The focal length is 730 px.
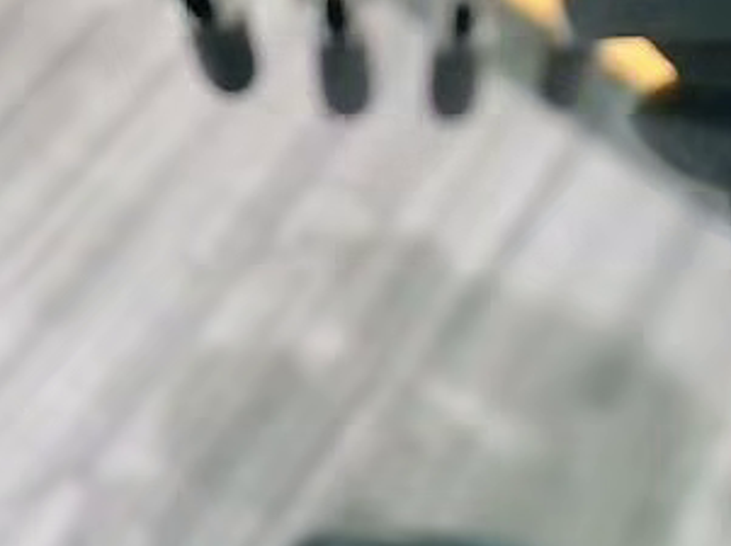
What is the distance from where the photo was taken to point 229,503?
1.633ft

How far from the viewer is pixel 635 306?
0.550m

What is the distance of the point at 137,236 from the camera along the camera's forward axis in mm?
535

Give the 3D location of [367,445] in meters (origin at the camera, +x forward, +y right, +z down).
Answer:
(0.513, 0.002, 0.118)

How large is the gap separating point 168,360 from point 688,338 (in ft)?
1.235

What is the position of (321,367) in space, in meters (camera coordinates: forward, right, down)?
(0.522, -0.030, 0.066)

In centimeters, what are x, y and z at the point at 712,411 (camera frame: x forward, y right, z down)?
(53.8, 25.1, 9.9)

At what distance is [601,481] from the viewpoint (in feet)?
1.706

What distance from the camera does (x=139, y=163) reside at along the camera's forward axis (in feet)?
1.796

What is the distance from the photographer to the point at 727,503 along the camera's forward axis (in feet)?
1.722

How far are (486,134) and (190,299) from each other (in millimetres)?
257

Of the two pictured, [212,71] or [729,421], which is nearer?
[212,71]

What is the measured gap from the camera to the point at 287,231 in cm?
54.2

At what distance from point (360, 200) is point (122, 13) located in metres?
0.240

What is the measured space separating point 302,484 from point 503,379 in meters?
0.158

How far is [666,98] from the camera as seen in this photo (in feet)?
0.246

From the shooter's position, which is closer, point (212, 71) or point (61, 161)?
point (212, 71)

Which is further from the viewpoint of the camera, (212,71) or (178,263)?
(178,263)

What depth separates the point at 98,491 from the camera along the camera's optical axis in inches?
19.43

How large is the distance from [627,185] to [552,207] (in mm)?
64

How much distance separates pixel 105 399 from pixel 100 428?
0.019 metres
